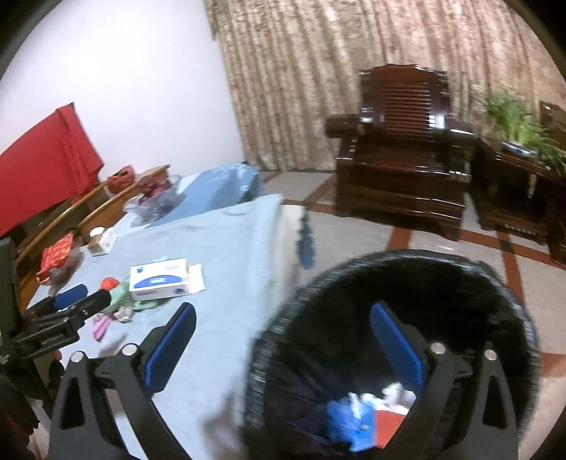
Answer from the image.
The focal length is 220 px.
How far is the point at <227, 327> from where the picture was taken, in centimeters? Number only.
26.4
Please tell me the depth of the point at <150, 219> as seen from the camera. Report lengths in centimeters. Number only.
70.0
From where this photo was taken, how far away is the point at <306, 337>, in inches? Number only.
9.7
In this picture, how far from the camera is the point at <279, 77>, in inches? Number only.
68.5
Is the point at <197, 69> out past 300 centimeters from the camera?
no
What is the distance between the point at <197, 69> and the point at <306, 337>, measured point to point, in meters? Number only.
2.634
